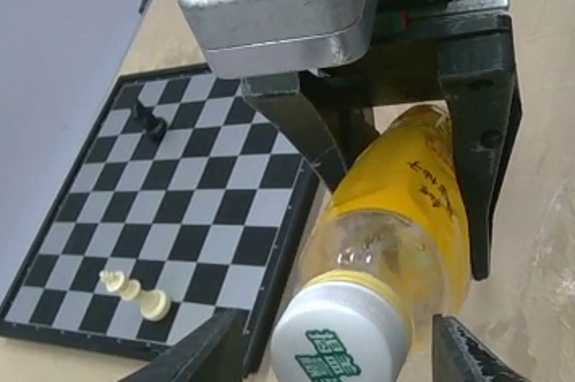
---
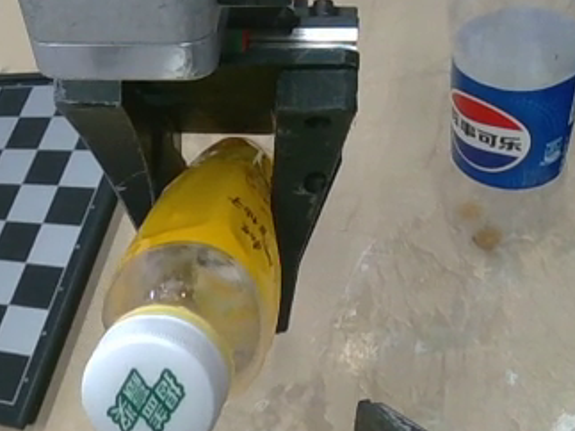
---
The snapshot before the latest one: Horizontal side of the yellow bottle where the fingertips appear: left
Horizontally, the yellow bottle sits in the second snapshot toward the left.
